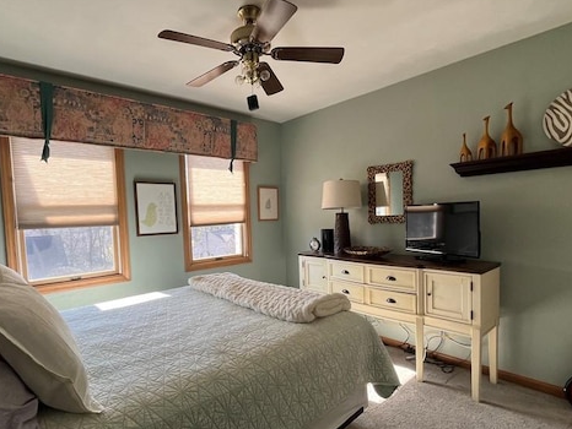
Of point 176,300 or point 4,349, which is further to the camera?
point 176,300

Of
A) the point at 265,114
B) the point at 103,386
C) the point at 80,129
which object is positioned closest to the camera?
the point at 103,386

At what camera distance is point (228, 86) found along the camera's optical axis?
3042 millimetres

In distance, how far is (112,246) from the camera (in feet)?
9.52

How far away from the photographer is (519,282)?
2.57 m

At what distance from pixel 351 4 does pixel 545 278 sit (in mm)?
2337

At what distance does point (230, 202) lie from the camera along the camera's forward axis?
12.5ft

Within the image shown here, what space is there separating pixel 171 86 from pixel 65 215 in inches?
59.5

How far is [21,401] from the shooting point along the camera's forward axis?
80 cm

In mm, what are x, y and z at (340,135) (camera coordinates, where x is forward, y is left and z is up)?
(3675, -584, 864)

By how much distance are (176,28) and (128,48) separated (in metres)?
0.45

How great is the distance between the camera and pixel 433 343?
2.98 m

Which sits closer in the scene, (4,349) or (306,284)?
(4,349)

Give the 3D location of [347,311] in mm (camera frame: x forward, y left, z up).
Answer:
(1911, -363, -597)

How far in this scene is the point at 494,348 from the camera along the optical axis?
8.29 feet

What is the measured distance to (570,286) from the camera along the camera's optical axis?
2381 millimetres

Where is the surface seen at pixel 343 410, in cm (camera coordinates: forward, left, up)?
(171, -31, -109)

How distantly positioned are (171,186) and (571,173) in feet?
10.7

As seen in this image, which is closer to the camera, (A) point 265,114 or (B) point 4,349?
(B) point 4,349

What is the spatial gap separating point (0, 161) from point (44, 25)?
1.09m

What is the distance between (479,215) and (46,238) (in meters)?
3.51

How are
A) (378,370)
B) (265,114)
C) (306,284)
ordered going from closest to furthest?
(378,370) → (306,284) → (265,114)

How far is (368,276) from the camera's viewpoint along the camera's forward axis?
2784 millimetres
